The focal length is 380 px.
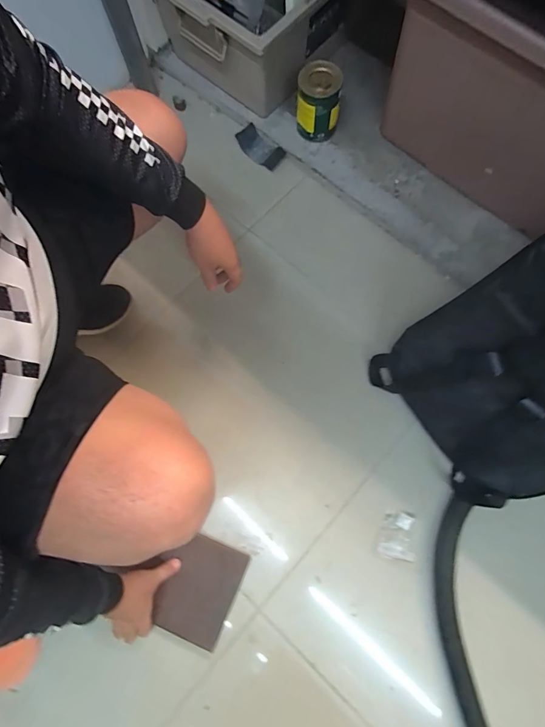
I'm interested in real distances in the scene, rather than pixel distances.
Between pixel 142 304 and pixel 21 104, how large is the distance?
1.778 ft

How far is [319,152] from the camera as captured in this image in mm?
981

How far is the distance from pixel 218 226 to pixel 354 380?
467mm

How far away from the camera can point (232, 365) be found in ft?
2.97

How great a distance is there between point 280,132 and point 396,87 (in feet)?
0.99

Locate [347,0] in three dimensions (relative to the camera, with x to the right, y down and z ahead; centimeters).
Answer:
(17.8, -86.0, 89.5)

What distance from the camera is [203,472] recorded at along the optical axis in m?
0.40

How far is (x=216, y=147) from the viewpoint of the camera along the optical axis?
100.3 centimetres

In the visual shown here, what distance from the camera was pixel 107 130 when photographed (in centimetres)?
44.8

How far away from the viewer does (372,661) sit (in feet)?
2.35

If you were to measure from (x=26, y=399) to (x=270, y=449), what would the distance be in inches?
23.40

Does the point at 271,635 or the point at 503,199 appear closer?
the point at 271,635

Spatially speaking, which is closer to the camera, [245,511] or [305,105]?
[245,511]

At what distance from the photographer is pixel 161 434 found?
0.41 metres

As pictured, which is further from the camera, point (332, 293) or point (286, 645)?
point (332, 293)

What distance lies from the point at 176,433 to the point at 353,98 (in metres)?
1.27

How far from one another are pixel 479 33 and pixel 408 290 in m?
0.47

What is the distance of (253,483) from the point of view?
82.8cm

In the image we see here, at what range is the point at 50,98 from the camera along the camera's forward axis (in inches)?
15.51

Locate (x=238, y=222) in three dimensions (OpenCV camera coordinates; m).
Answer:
(-0.085, -0.351, 0.939)

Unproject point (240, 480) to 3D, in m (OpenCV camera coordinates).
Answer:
(-0.071, 0.258, 0.829)
